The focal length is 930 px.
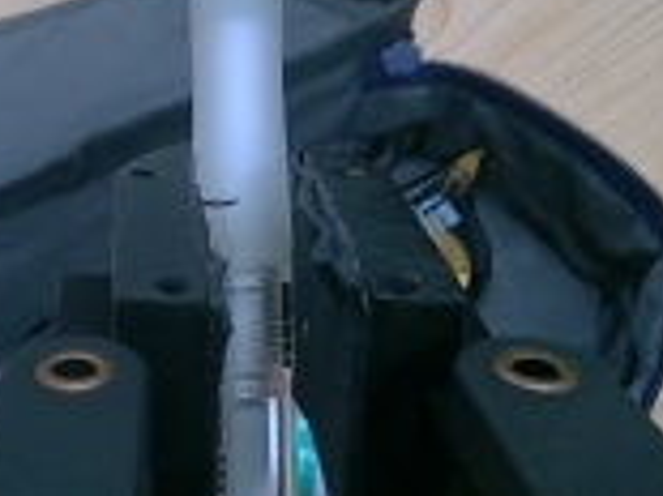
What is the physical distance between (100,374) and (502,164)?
231 mm

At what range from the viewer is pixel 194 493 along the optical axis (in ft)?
0.273

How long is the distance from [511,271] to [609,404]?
204 millimetres

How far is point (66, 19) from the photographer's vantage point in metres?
0.276

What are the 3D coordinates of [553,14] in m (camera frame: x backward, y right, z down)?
(-0.377, 0.083, -0.090)

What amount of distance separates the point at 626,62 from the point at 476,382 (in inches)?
12.54

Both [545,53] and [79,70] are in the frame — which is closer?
[79,70]

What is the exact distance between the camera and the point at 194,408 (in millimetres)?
82

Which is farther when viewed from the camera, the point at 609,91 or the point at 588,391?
the point at 609,91

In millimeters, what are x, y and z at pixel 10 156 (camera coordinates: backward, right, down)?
(-210, -76, -22)

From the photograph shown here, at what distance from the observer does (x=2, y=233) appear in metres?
0.207

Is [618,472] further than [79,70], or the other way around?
[79,70]

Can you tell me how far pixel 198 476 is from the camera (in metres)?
0.083

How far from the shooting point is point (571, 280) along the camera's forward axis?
27.9 centimetres

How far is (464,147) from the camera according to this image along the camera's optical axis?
29.4 cm

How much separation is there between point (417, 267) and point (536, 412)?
0.020 m

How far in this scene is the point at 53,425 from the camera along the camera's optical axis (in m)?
0.066

